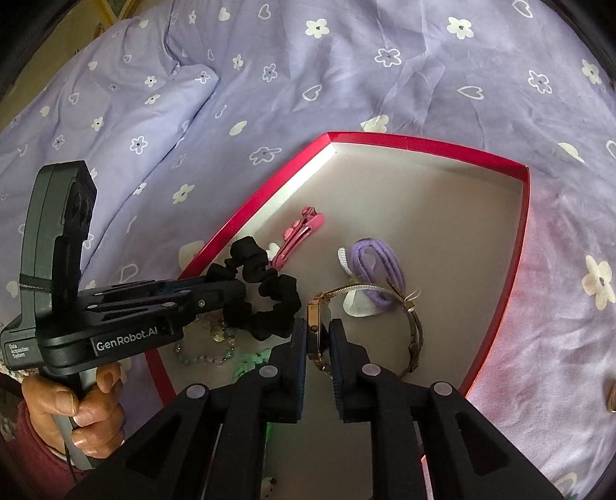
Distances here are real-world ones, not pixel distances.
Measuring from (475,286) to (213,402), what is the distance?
0.14m

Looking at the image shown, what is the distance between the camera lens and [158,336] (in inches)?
3.52

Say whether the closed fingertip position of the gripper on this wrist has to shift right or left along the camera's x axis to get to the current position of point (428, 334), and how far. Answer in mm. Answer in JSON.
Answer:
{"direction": "right", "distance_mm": 62}

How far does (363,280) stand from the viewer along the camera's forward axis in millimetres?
136

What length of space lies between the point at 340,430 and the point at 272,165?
26.4cm

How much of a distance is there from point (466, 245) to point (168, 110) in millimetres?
637

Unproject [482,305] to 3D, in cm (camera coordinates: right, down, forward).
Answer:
(9.5, 2.3, 10.7)

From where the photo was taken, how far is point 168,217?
11.48 inches

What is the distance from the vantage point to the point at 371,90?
0.26 metres

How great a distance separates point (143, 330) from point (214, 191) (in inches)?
9.23

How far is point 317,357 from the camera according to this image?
111 millimetres

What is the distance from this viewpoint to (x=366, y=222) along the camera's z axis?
17.6 cm

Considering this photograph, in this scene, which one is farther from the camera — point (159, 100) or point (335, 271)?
point (159, 100)

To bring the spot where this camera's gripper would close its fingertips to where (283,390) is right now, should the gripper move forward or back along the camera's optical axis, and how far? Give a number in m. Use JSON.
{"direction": "back", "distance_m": 0.055}

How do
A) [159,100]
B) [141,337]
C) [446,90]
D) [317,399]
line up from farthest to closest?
1. [159,100]
2. [446,90]
3. [317,399]
4. [141,337]

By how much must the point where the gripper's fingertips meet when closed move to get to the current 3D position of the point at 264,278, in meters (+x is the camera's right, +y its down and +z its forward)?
(-0.034, -0.027, 0.030)

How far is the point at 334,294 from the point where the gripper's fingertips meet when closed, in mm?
23

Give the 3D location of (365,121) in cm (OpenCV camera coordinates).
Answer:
(6.6, -18.0, 25.4)

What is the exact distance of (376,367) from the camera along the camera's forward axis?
0.08 m

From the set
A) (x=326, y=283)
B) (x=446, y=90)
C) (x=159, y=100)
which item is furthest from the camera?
(x=159, y=100)

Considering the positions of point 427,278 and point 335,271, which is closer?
point 427,278

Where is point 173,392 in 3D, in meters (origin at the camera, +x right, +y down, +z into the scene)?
(-0.104, 0.097, 0.136)

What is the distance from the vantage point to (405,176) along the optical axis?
18.5 centimetres

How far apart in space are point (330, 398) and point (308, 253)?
106 mm

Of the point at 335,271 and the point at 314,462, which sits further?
the point at 335,271

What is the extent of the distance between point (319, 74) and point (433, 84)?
0.19 m

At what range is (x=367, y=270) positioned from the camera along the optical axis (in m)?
0.14
